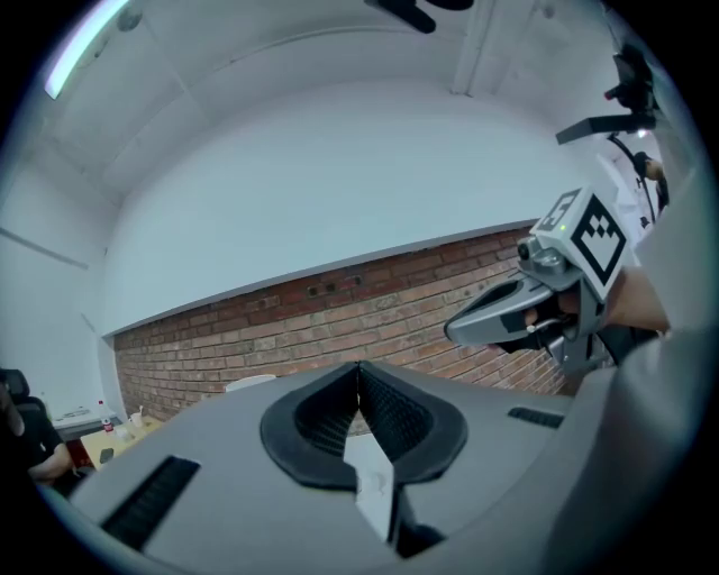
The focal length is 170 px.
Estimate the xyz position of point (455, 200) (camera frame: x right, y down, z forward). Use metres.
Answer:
(0.412, -0.359, 0.622)

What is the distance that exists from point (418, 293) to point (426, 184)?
1.550ft

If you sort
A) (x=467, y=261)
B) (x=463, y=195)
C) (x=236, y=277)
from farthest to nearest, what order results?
(x=467, y=261)
(x=463, y=195)
(x=236, y=277)

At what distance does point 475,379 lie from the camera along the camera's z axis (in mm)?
593

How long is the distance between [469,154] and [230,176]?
1300 millimetres

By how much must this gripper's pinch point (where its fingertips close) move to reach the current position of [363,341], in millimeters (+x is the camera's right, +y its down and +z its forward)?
(10, 175, 542)

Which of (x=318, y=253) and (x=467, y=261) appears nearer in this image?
(x=318, y=253)

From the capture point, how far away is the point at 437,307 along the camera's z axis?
670mm

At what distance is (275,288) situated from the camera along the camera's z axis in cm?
71.3

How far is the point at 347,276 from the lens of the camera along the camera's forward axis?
0.71 metres

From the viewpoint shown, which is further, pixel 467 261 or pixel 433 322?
pixel 467 261

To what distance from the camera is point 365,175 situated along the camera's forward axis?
65.2 cm

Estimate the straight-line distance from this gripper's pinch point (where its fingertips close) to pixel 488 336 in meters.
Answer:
0.11

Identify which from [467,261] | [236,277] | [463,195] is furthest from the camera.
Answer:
[467,261]

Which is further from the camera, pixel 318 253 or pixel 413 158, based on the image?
pixel 413 158

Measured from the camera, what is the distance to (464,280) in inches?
27.24

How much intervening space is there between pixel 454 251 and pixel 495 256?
246 mm

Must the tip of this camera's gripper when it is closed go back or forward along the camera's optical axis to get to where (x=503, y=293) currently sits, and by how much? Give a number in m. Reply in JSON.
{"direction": "forward", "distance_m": 0.040}

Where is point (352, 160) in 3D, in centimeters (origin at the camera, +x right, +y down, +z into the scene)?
(-3.0, -57.4, 67.7)

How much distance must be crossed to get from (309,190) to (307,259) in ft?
1.04

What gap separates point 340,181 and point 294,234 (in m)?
0.30

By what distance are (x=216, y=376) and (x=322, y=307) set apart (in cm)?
66.7

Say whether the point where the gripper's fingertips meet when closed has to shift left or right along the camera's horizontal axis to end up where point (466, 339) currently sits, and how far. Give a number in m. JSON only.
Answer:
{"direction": "right", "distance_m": 0.093}

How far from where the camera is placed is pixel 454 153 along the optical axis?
2.260 ft

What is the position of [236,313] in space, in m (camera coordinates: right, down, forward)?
(-0.577, 0.139, 0.694)

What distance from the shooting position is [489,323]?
121mm

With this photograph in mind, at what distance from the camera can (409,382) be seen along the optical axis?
0.252ft
